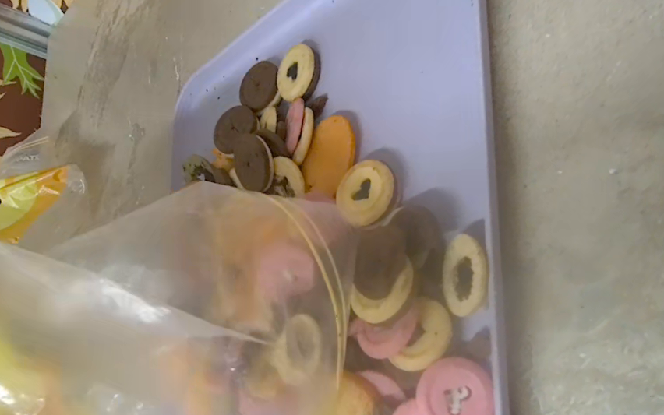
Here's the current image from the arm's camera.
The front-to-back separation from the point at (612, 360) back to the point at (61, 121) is 538 mm.
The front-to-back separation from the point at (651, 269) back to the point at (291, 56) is 151 mm.
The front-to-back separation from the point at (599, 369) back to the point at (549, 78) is 36 mm.
